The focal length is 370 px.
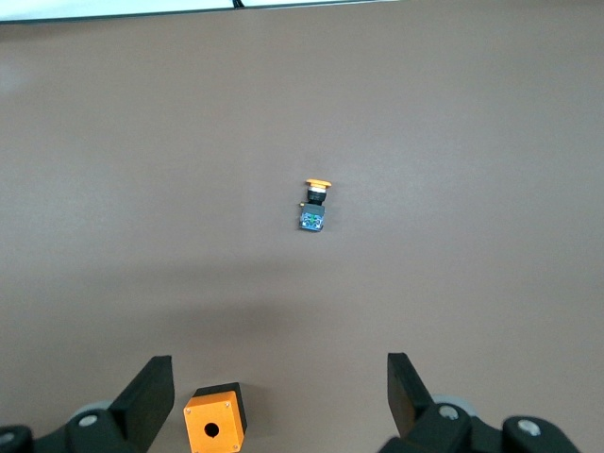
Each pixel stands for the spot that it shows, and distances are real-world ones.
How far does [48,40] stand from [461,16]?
2.156 feet

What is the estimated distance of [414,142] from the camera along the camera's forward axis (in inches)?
22.49

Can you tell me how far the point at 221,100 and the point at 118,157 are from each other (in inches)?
7.48

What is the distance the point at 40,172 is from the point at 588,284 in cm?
89.8

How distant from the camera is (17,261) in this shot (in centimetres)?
59.5

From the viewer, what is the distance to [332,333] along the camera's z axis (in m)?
0.59

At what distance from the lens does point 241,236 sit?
1.918ft

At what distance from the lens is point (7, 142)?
0.59 metres

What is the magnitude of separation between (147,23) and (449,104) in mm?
496

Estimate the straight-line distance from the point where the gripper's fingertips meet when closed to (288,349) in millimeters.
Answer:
447

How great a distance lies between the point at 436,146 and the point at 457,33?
178 mm

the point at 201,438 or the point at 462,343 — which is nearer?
the point at 201,438

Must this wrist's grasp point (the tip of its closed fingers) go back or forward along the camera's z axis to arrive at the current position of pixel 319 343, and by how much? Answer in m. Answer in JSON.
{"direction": "forward", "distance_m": 0.423}

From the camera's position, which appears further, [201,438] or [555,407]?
[555,407]

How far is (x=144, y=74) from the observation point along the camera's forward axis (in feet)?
1.90

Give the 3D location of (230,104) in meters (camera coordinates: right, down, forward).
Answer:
(-0.117, -0.196, 0.578)

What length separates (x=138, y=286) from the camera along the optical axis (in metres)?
0.59

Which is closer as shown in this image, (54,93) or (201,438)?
(201,438)

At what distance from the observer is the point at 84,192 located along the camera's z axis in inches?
23.20

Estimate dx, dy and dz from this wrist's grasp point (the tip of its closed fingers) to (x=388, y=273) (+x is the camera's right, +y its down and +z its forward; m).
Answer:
(0.144, 0.012, 0.416)

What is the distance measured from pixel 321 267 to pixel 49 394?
1.639 feet

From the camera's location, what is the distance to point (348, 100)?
1.876 feet

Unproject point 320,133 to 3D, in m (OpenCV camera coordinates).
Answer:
(0.025, -0.149, 0.575)

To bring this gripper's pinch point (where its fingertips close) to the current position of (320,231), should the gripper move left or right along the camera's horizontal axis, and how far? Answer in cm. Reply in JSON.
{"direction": "right", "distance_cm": 3.6}

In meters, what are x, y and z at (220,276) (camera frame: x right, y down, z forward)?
(-0.135, 0.077, 0.588)
